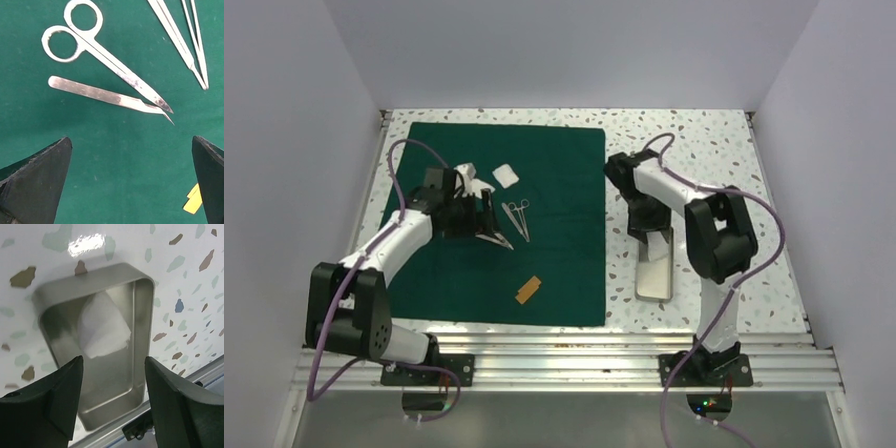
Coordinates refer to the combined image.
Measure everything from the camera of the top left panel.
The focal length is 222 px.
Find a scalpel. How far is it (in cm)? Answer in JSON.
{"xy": [103, 96], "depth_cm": 19.6}
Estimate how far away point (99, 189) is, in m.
0.223
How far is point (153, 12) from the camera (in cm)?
19.1
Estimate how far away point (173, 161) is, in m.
0.247
